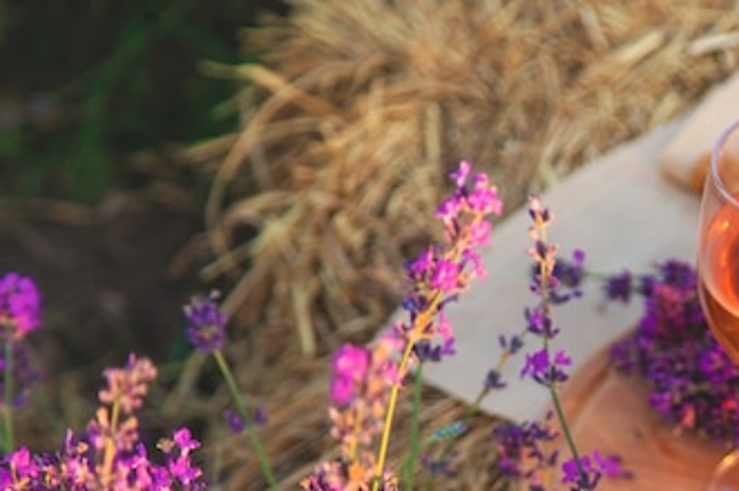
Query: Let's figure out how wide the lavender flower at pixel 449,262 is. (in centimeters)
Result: 1.9 centimeters
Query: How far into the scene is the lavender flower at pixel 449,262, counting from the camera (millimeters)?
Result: 771 millimeters
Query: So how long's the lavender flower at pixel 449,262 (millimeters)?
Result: 57 millimeters
